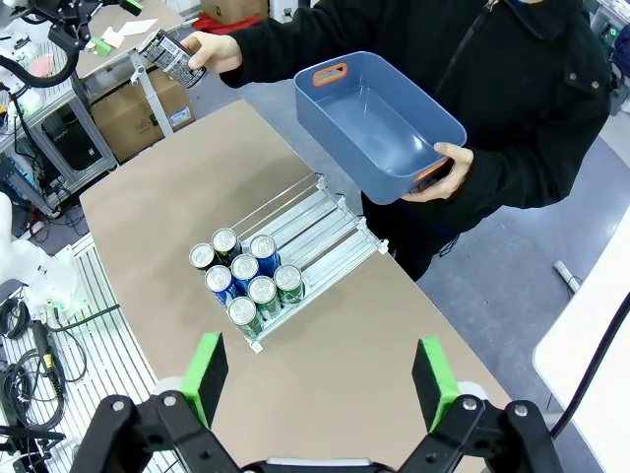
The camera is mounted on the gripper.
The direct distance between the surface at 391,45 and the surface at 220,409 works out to 33.2 inches.
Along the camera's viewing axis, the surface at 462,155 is 20.4 inches out.
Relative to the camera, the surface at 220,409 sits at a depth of 26.3 inches.
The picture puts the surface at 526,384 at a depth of 58.9 inches.
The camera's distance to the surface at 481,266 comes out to 69.7 inches.
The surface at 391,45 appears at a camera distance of 25.7 inches.
